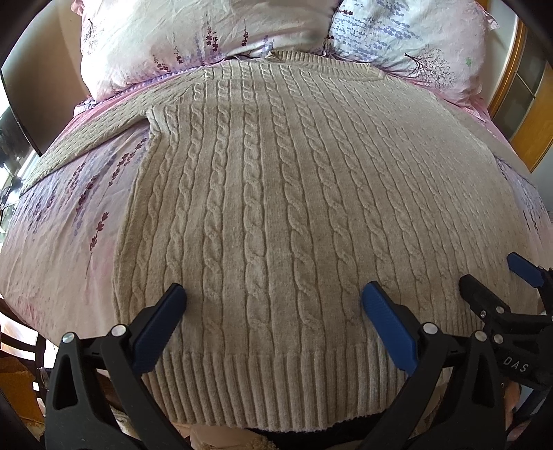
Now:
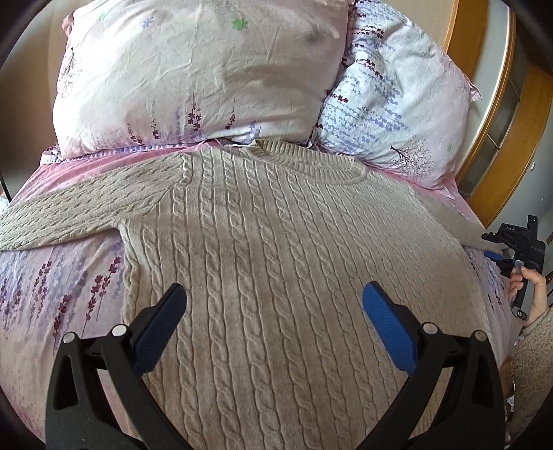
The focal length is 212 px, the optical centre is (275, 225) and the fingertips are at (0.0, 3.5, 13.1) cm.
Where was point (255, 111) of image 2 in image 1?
[266, 26]
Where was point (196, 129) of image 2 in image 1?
[215, 49]
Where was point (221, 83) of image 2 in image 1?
[230, 9]
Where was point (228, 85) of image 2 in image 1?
[236, 9]
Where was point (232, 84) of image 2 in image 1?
[240, 9]
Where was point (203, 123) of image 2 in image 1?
[220, 43]
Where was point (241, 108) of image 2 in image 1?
[252, 26]
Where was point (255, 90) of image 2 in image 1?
[262, 10]
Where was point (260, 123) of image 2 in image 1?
[272, 37]
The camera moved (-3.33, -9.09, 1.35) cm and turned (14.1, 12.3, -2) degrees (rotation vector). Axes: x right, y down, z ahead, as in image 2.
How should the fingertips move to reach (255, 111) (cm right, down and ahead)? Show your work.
Match in image 1: (266, 26)
Lens distortion: too large to triangulate
Depth ≈ 28.4 cm
Right of the camera ≈ -2.9 cm
Down from the camera ≈ -17.1 cm
Offset = (right, down, depth) - fingertips = (-2.9, -17.1, 28.4) - (0.0, 3.5, 13.1) = (-2.9, -20.6, 15.3) cm
Is that point where the fingertips would close? no
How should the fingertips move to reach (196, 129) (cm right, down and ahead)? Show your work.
Match in image 1: (215, 49)
Lens distortion: too large to triangulate
Depth ≈ 28.6 cm
Right of the camera ≈ -12.0 cm
Down from the camera ≈ -14.8 cm
Offset = (right, down, depth) - fingertips = (-12.0, -14.8, 28.6) - (0.0, 3.5, 13.1) = (-12.0, -18.3, 15.5) cm
Is that point where the fingertips would close? no
